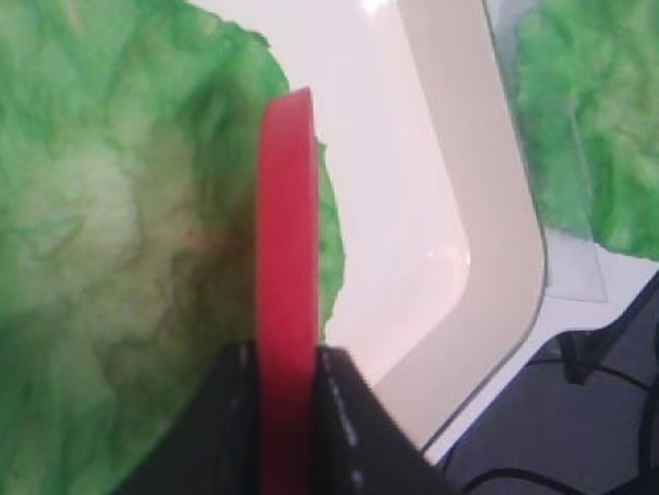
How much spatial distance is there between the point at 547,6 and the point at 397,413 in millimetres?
152

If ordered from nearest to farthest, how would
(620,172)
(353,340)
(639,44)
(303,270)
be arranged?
(303,270), (353,340), (639,44), (620,172)

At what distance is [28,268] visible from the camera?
14.2 centimetres

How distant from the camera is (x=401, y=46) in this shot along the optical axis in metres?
0.240

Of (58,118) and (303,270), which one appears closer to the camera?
(303,270)

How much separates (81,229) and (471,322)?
15.6 centimetres

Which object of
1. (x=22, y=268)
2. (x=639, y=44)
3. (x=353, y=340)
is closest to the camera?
(x=22, y=268)

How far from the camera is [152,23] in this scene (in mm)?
153

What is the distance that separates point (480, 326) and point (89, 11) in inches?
6.78

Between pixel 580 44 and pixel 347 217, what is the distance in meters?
0.113

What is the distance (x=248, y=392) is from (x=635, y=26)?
217 mm

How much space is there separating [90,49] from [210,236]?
1.92 inches

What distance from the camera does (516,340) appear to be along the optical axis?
257 millimetres

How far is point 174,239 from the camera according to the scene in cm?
16.2

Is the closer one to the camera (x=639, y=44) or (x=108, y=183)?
(x=108, y=183)

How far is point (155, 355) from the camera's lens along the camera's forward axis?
16.3 centimetres

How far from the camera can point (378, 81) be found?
23.4 cm

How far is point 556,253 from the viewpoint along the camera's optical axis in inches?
11.76

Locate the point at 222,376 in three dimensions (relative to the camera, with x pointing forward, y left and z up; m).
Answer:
(0.104, 0.015, -0.018)

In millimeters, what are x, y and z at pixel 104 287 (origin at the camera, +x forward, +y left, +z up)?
(153, 47, -8)

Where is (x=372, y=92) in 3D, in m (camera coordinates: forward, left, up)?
(0.233, -0.013, 0.049)

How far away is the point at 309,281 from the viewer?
0.107 m
